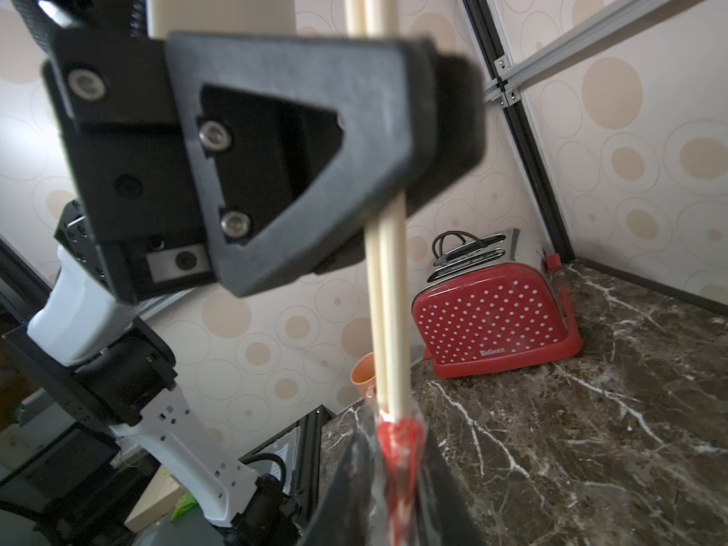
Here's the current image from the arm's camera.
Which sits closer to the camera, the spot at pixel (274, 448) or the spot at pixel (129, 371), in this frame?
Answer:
the spot at pixel (129, 371)
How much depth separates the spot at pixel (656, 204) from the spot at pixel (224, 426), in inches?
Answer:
13.8 inches
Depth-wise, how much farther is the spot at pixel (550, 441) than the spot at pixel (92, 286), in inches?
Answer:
7.2 inches
